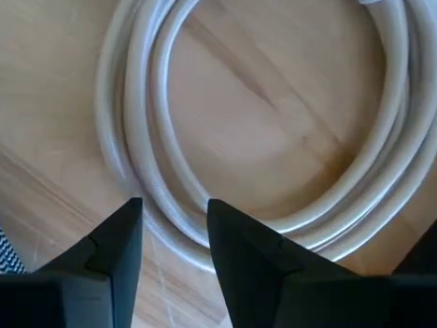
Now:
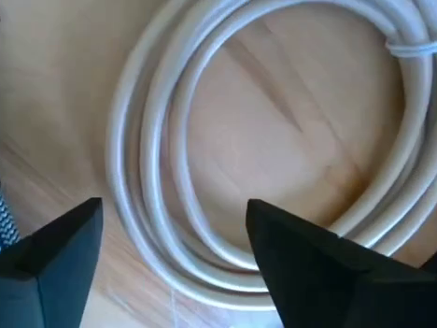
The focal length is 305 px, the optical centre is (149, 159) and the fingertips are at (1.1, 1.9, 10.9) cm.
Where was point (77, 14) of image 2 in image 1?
[41, 10]
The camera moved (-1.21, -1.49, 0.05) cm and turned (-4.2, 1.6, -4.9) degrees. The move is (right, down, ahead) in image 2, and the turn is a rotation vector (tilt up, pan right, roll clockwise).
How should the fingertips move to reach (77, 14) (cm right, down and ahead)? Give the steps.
Same point in image 1: (41, 10)
Lens distortion: small
Without the rotation = (41, 10) rotated by (4.2, -1.6, 4.9) degrees = (41, -30)
Disparity in y = -30 - 14 = -44 px
Pixels from centre = -30 - 159 = -189 px
Depth = (focal length * move down - pixels from centre * move ahead) / disparity = (305 * (-1.49) - (-189) * 0.05) / (-44) = (-454.45 - (-9.45)) / (-44) = -445 / (-44) = 10.1 cm
Right of the camera = (x - centre x) * depth / focal length = (77 - 149) * 10.1 / 305 = -2.4 cm
Down from the camera = (y - centre y) * depth / focal length = (14 - 159) * 10.1 / 305 = -4.8 cm
Offset = (right, down, depth) - fingertips = (-2.4, -4.8, 10.1) - (1.1, 1.9, 10.9) = (-3.5, -6.7, -0.8) cm
If I closed now, would that point be between the fingertips? no
